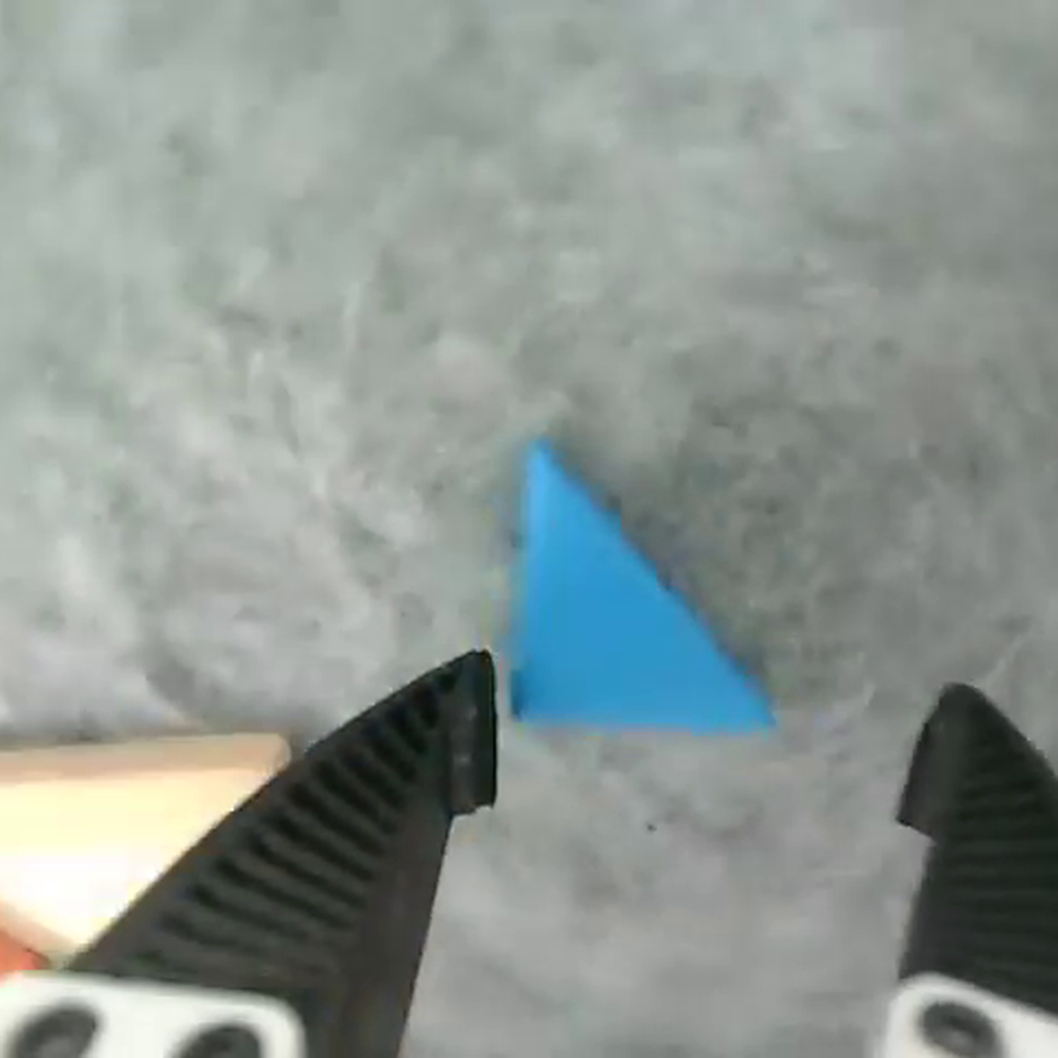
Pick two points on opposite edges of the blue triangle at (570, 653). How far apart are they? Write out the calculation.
Actual span ≈ 2.6 cm
Edges: (512, 703), (658, 579)
Span in pixels = √((658 - 512)² + (703 - 579)²) = 192 px
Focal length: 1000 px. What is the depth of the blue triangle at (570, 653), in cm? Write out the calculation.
Distance from the camera = focal length · actual span / span in pixels = 1000 · 2.6 / 192 = 13.5 cm
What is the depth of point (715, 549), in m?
0.135
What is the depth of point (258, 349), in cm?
12.7
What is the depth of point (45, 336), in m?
0.125
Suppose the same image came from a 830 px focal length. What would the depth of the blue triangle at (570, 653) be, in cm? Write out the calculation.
Distance from the camera = focal length · actual span / span in pixels = 830 · 2.6 / 192 = 11.2 cm
